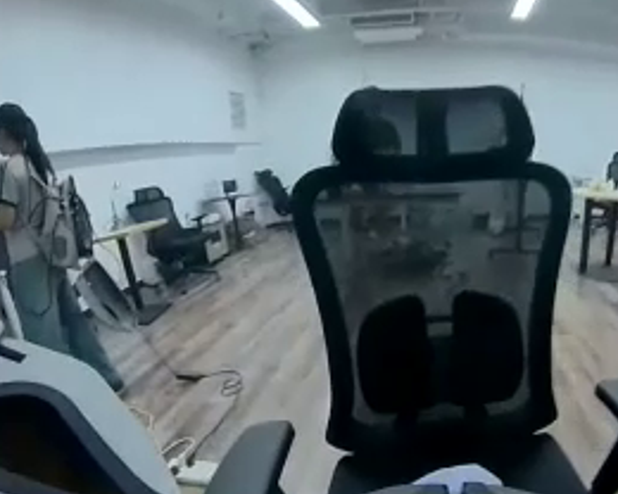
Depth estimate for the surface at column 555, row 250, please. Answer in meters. 0.55
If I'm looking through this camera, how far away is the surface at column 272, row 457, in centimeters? 45
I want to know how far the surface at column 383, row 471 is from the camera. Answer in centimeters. 61
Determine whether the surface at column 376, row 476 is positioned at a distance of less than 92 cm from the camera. yes
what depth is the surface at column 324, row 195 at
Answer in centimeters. 68
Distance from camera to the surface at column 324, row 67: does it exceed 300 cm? yes
